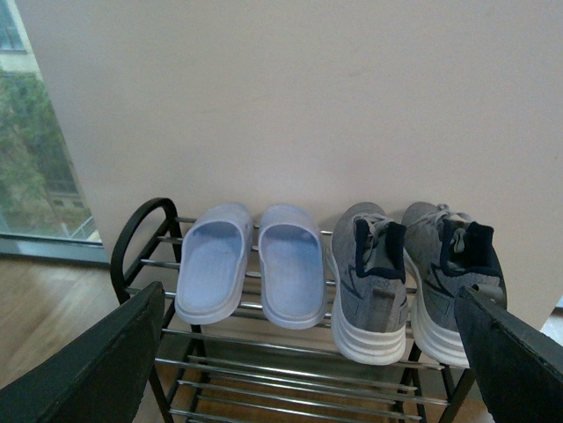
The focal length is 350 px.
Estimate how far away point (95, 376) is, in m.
0.07
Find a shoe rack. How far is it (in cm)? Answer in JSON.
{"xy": [200, 385], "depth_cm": 79.8}
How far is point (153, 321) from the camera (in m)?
0.09
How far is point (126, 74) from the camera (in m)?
0.52
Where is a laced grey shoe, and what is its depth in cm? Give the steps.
Location: (370, 308)
Opposite edges: (336, 284), (404, 282)
Apparent size = sqrt((404 - 336)**2 + (284 - 282)**2) = 68 px
Actual size ~ 7.4 cm
Depth = focal length * actual size / apparent size = 350 * 7.4 / 68 = 38.1 cm
